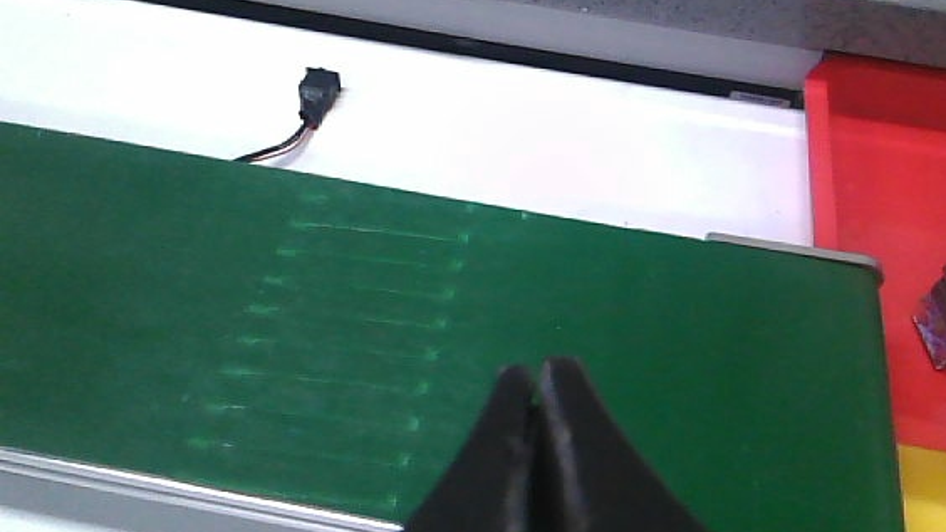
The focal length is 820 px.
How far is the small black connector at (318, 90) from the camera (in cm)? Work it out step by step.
Actual span ≈ 3.6 cm
Opposite edges: (303, 121), (328, 71)
Span in the image = sqrt((328 - 303)^2 + (121 - 71)^2) = 56 px
Distance = focal length * actual span / span in the image = 820 * 3.6 / 56 = 52.7 cm
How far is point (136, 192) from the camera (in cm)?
37.2
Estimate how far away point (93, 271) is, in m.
0.345
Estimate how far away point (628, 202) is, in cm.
47.5
